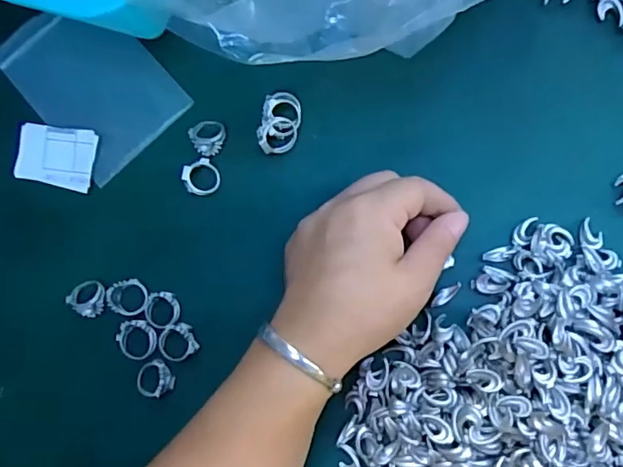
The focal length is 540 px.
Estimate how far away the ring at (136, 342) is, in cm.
32.2
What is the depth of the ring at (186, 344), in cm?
32.0
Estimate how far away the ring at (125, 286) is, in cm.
32.9
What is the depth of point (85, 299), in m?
0.321
